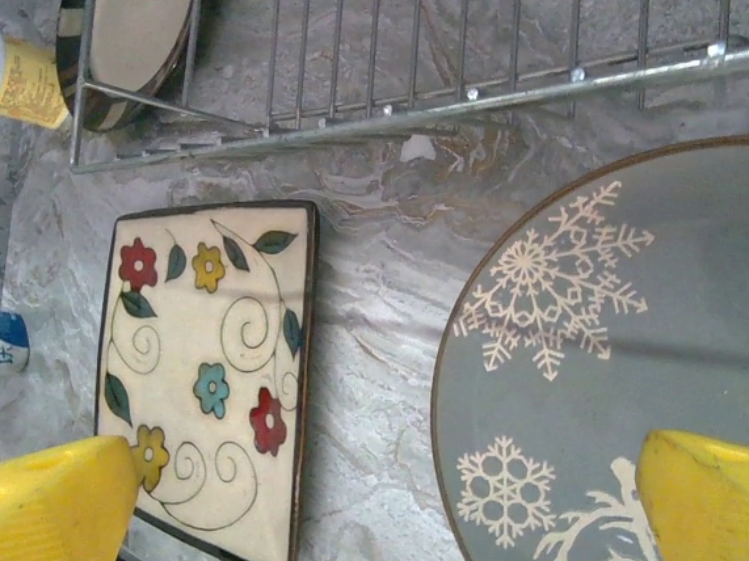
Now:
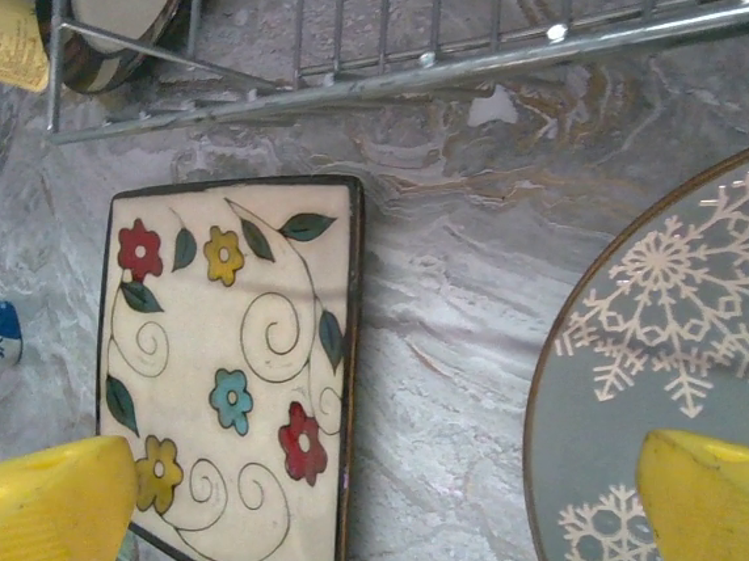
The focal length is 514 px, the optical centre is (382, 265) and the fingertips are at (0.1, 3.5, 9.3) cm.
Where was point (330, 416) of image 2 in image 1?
[289, 396]
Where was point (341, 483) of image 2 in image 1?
[297, 451]
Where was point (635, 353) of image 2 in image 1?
[511, 333]
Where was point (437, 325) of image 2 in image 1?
[376, 320]
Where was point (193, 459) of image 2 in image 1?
[178, 442]
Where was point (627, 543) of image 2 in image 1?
[507, 480]
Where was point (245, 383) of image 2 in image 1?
[224, 374]
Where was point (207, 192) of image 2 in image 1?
[196, 214]
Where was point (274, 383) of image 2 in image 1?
[247, 372]
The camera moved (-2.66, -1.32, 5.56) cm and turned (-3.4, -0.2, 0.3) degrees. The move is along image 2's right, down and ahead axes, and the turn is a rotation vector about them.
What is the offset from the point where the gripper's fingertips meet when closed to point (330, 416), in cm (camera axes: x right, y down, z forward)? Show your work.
Same point in image 1: (289, 396)
Lens distortion: small
Corrected for the turn = (289, 396) rotated by (3.4, 0.2, -0.3) degrees = (293, 364)
Parallax in y = 364 − 416 = -52 px
Pixels from centre = 364 − 265 = 99 px
Depth = (focal length × move down − pixels from centre × move ahead) ÷ parallax = (514 × (-1.32) − 99 × 5.56) ÷ (-52) = (-678.48 − 550.44) ÷ (-52) = -1228.92 ÷ (-52) = 23.6 cm
Right of the camera = (x − centre x) × depth ÷ focal length = (330 − 382) × 23.6 ÷ 514 = -2.4 cm
Down from the camera = (y − centre y) × depth ÷ focal length = (416 − 265) × 23.6 ÷ 514 = 6.9 cm
Offset = (right, down, depth) − fingertips = (-2.4, 6.9, 23.6) − (0.1, 3.5, 9.3) = (-2.5, 3.4, 14.3) cm
Between the fingers? no
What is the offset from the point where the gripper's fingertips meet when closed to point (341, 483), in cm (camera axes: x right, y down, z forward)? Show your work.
Same point in image 1: (297, 451)
Lens distortion: small
Corrected for the turn = (297, 451) rotated by (3.4, 0.2, -0.3) degrees = (301, 418)
Parallax in y = 418 − 483 = -65 px
Pixels from centre = 418 − 265 = 153 px
Depth = (focal length × move down − pixels from centre × move ahead) ÷ parallax = (514 × (-1.32) − 153 × 5.56) ÷ (-65) = (-678.48 − 850.68) ÷ (-65) = -1529.16 ÷ (-65) = 23.5 cm
Right of the camera = (x − centre x) × depth ÷ focal length = (341 − 382) × 23.5 ÷ 514 = -1.9 cm
Down from the camera = (y − centre y) × depth ÷ focal length = (483 − 265) × 23.5 ÷ 514 = 10.0 cm
Offset = (right, down, depth) − fingertips = (-1.9, 10.0, 23.5) − (0.1, 3.5, 9.3) = (-2.0, 6.5, 14.2) cm
Between the fingers? no
